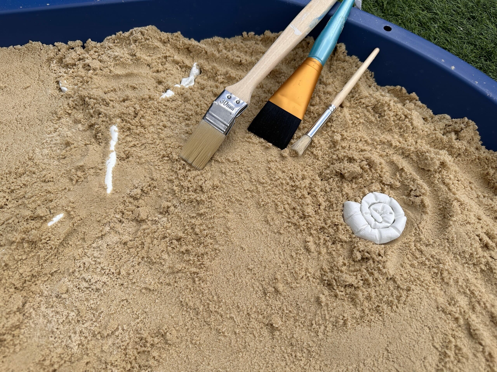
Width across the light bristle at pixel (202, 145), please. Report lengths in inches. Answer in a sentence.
The real width of the light bristle at pixel (202, 145) is roughly 1.1 in.
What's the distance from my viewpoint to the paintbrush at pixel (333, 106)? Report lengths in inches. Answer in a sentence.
The z-distance from the camera to the paintbrush at pixel (333, 106) is 16.3 in.
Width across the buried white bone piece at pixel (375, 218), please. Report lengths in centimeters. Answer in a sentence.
A gripper closing on the buried white bone piece at pixel (375, 218) needs an opening of about 5.8 cm.
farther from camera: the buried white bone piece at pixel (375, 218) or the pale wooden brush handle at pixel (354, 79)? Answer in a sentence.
Of the buried white bone piece at pixel (375, 218) and the pale wooden brush handle at pixel (354, 79), the one farther from the camera is the pale wooden brush handle.
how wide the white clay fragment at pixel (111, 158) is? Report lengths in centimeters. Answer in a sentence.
A grasp on the white clay fragment at pixel (111, 158) requires a jaw opening of about 0.9 cm.
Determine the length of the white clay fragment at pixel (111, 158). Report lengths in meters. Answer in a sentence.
The maximum extent of the white clay fragment at pixel (111, 158) is roughly 0.067 m.
